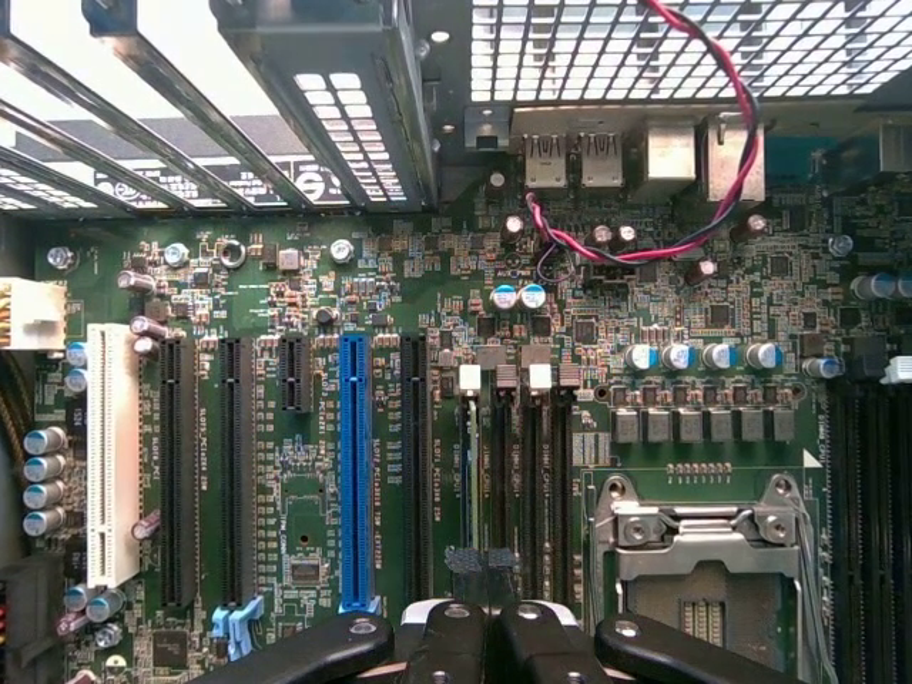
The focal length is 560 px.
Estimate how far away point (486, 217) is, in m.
0.197
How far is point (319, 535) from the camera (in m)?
0.195
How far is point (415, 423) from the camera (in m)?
0.189
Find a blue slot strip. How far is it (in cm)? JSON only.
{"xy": [356, 445], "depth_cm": 19.0}
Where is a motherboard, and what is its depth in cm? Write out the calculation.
Pixel: (346, 412)
Endpoints: (65, 433), (828, 429)
Span in pixels = √((828 − 65)² + (433 − 429)²) = 763 px
True span ≈ 26.6 cm
Distance = focal length × true span ÷ span in pixels = 560 × 26.6 ÷ 763 = 19.5 cm
